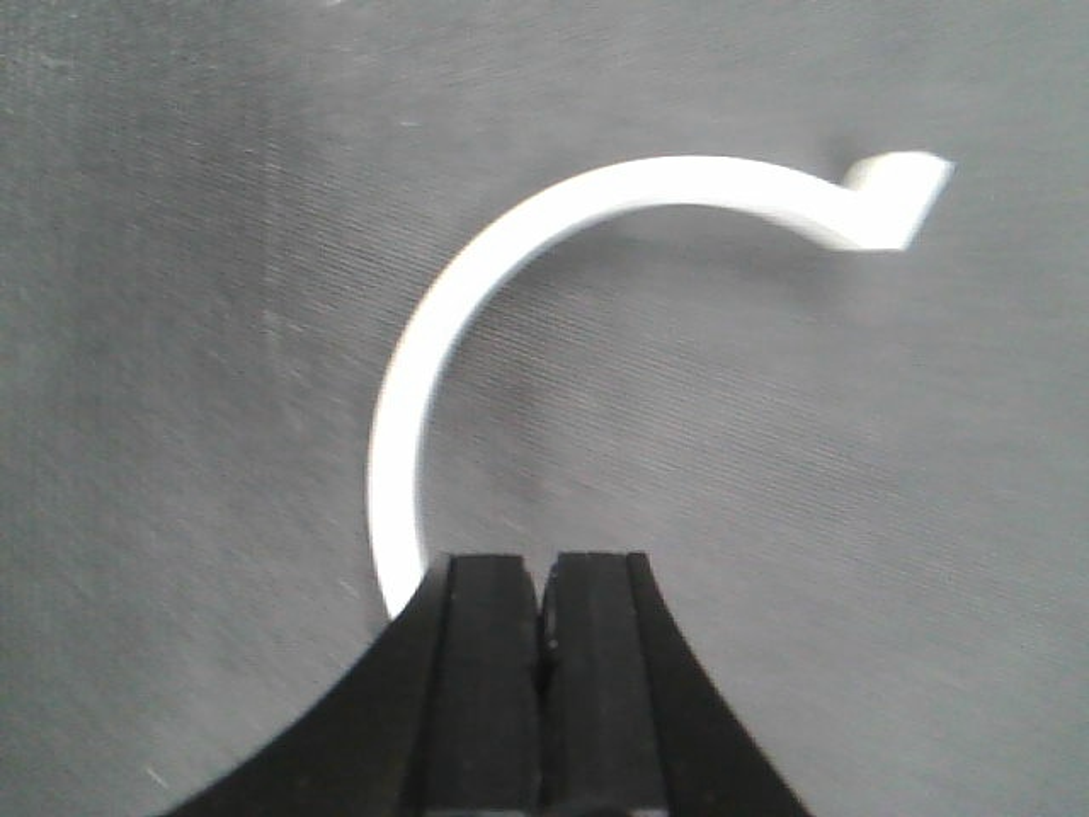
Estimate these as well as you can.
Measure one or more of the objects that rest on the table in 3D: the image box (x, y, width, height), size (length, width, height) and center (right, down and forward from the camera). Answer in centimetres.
white curved plastic hook: [368, 151, 583, 465]; [17.4, 5.9, 2.2]; [2.0, -2.9, 20.2] cm

